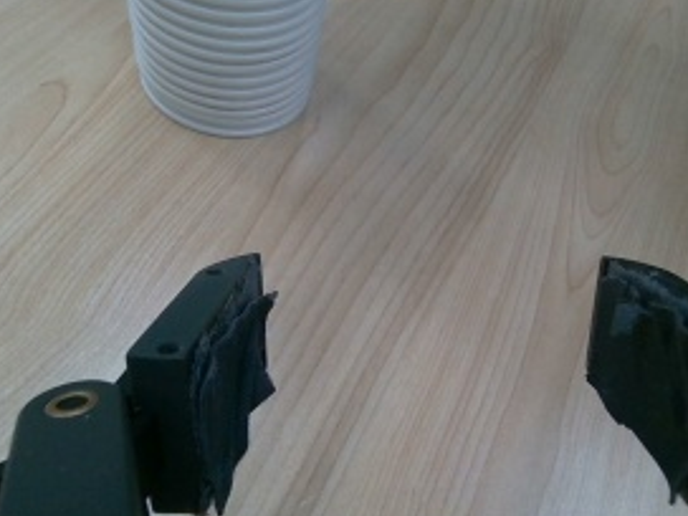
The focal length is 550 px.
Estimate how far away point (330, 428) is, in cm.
17.6
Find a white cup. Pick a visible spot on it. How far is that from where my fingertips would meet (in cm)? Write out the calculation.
Where the fingertips would meet: pixel (420, 322), depth ≈ 11.4 cm
White cup: pixel (226, 36), depth ≈ 18.5 cm
Forward = object depth − fingertip depth = 18.5 − 11.4 = 7.1 cm
Right of the fingertips ≈ -6.0 cm
Down from the fingertips ≈ -9.2 cm
Total distance = √(forward² + right² + down²) = √(7.1² + (-6.0)² + (-9.2)²) = 13.1 cm
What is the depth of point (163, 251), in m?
0.19
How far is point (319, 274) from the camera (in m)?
0.20
